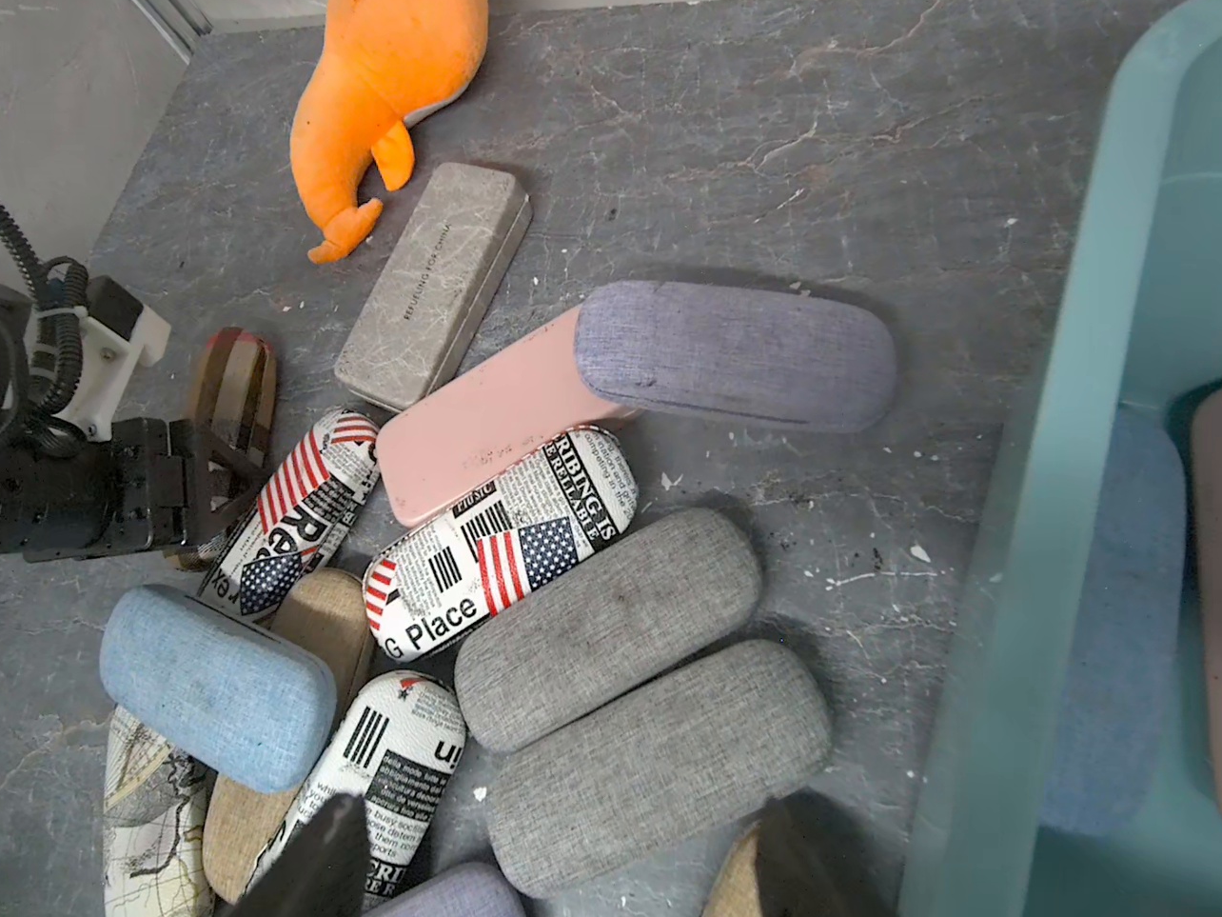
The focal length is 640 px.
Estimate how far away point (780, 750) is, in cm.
26.5
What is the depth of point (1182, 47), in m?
0.16
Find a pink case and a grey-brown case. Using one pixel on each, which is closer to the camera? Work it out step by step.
Pink case: at (472, 429), depth ≈ 36.7 cm
Grey-brown case: at (427, 303), depth ≈ 40.8 cm
Depths: 36.7 < 40.8
Closer: pink case
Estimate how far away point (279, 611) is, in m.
0.37
